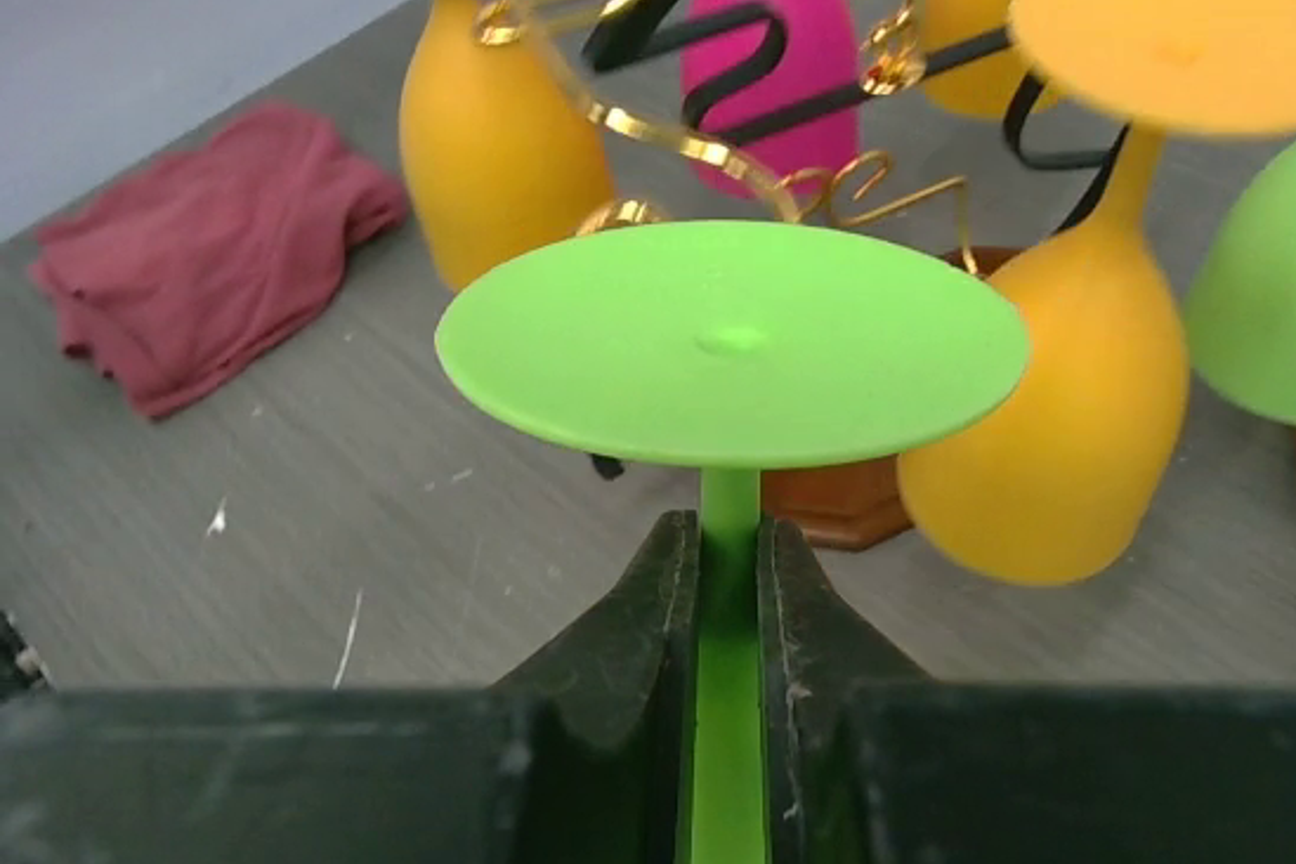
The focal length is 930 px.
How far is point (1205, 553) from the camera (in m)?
0.418
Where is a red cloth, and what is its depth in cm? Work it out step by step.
Position in the image: (213, 251)
Edge pixels: (61, 347), (373, 164)
Span in pixels = √((373 - 61)² + (347 - 164)²) = 362 px
Actual span ≈ 20.4 cm
Distance from the camera = focal length × actual span / span in pixels = 930 × 20.4 / 362 = 52.4 cm
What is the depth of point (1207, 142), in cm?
58.3
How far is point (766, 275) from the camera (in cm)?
14.0
